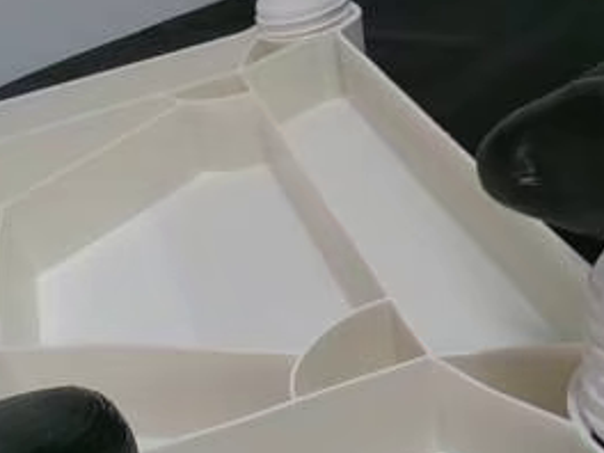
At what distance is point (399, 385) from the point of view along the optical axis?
22.5 centimetres

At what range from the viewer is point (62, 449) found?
0.272ft

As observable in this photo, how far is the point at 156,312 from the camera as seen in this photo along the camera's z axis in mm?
323

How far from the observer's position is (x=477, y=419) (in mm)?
224

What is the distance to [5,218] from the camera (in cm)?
36.1

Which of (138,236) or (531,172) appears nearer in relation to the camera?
(531,172)

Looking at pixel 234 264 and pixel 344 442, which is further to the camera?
pixel 234 264

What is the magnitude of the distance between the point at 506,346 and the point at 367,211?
0.11 meters

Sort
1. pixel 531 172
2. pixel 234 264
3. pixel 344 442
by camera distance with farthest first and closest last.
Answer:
pixel 234 264 > pixel 344 442 > pixel 531 172

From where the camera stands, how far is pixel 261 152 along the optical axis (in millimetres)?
413

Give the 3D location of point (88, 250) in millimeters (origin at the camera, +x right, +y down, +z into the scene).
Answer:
(-86, 10, 379)

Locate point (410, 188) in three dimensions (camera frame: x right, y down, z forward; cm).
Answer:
(4.1, -1.4, 35.5)

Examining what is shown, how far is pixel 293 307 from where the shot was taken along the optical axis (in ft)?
0.99

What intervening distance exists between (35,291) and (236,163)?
10.9 cm

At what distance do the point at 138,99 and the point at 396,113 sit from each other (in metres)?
0.13

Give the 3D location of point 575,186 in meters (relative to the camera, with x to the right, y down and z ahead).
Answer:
(0.048, -0.007, 0.164)

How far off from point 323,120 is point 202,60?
67mm

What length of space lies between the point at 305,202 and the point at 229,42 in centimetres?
13.2

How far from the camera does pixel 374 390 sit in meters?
0.22

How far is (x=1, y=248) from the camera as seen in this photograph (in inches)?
13.68

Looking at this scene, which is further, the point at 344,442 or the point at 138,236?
the point at 138,236

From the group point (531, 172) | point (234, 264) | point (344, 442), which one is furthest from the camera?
point (234, 264)

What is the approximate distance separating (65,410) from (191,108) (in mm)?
336
